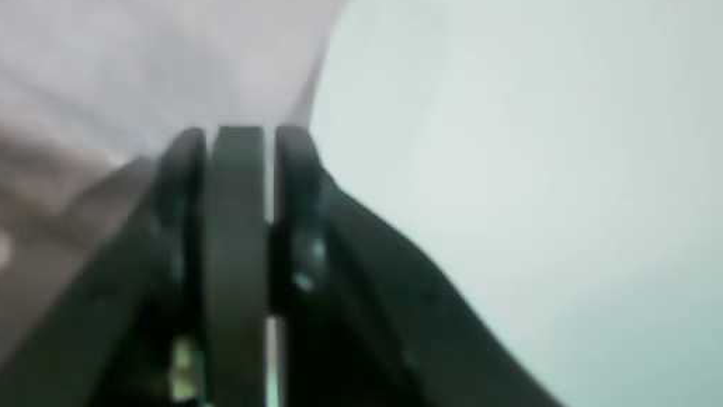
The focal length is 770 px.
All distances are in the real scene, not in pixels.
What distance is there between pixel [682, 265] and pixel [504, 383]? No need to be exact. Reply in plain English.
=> The direct distance between pixel [682, 265] and pixel [504, 383] works out to 25 centimeters.
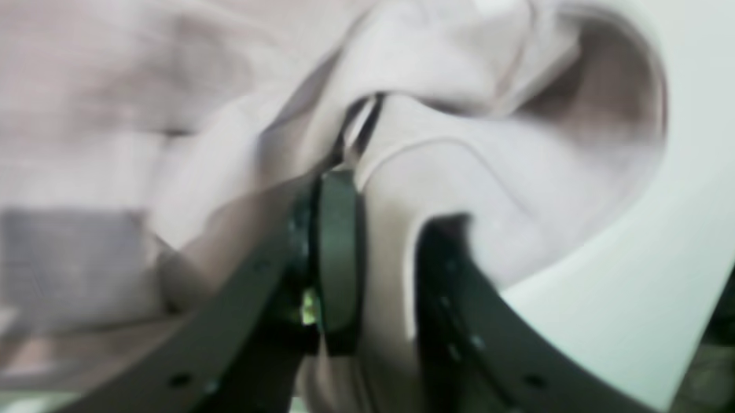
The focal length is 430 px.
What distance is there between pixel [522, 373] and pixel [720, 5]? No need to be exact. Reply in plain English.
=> The direct distance between pixel [522, 373] and pixel [720, 5] works out to 38 centimeters.
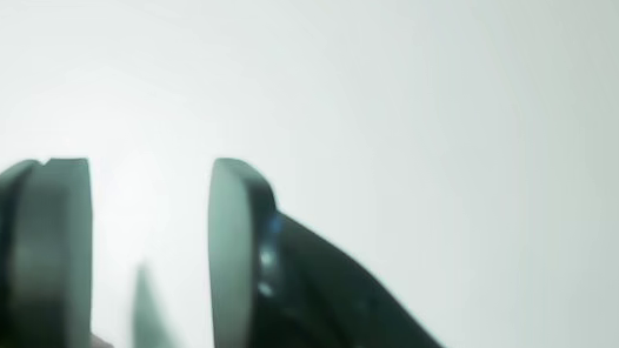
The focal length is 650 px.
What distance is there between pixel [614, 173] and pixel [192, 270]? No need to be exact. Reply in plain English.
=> The direct distance between pixel [614, 173] and pixel [192, 270] works out to 16 centimeters.
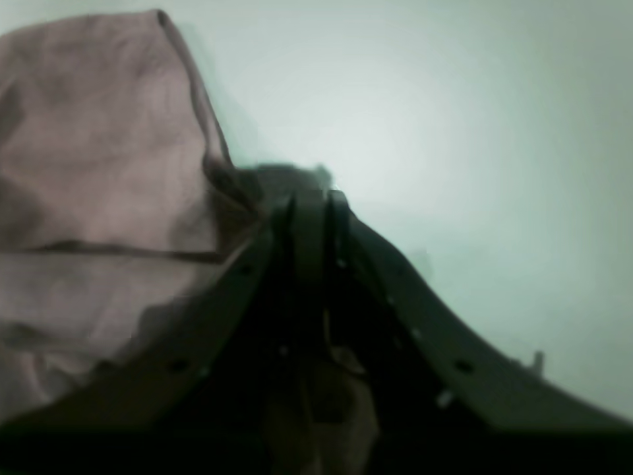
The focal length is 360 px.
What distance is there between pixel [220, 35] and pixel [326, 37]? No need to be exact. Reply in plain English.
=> The direct distance between pixel [220, 35] and pixel [326, 37] works out to 3 centimeters.
